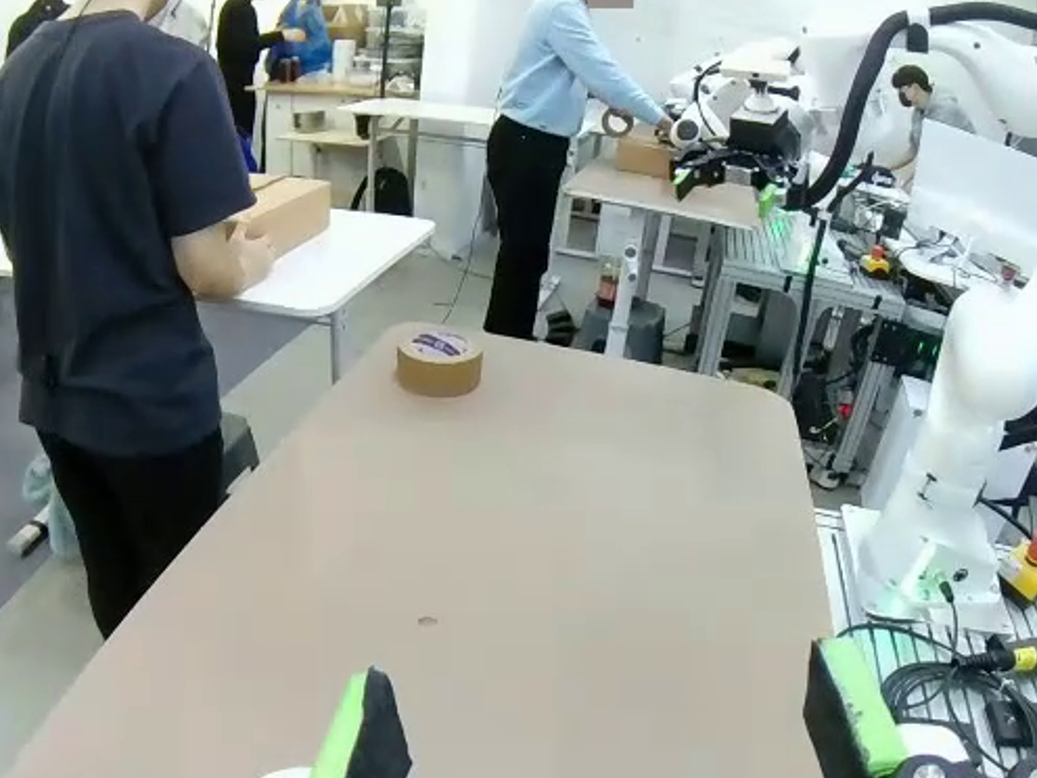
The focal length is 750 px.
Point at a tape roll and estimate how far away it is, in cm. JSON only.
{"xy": [438, 360], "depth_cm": 89.6}
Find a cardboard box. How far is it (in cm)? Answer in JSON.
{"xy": [289, 214], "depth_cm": 130.9}
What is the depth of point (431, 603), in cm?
63.0
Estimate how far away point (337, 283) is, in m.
1.233
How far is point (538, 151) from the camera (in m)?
2.209
